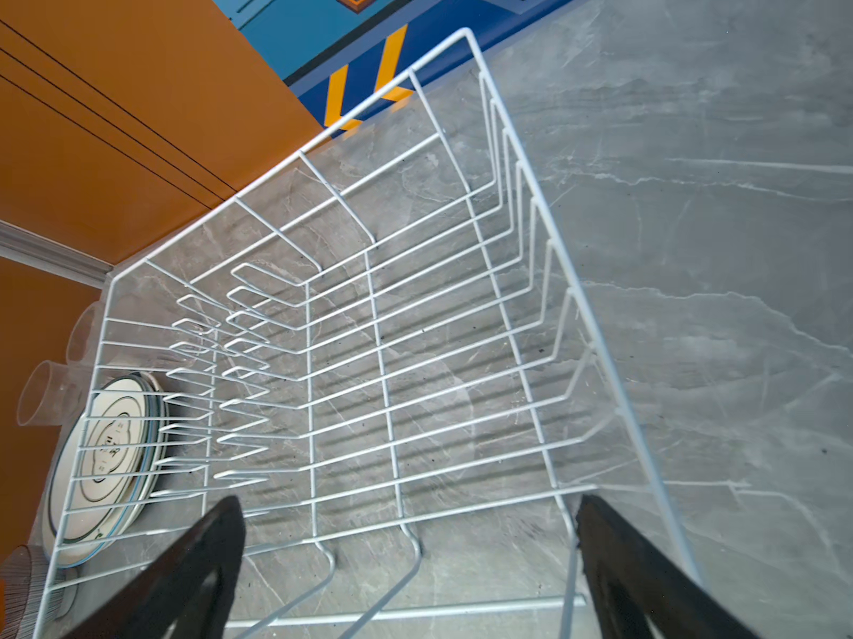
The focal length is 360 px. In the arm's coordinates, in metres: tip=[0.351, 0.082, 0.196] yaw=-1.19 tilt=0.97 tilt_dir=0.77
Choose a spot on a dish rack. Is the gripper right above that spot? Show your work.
Dish rack: pixel (363, 331)
Spot straight below the gripper: (538, 487)
Error right in the picture ≈ -0.152 m
Error up in the picture ≈ 0.132 m
Picture right, in the arm's axes = (cos(yaw), sin(yaw)) = (cos(-1.19), sin(-1.19)) = (0.372, -0.928)
Picture up, in the arm's axes = (-sin(yaw), cos(yaw)) = (0.928, 0.372)
Move = error right × picture right + error up × picture up = -0.152 × (0.372, -0.928) + 0.132 × (0.928, 0.372) = (0.066, 0.190) m
Target = tip + move = (0.351, 0.082) + (0.066, 0.190) = (0.417, 0.272) m
Distance to move = √(0.066² + 0.190²) = 0.201 m
Lined up (within 0.02 m)? 0.201 ≥ 0.02, so no
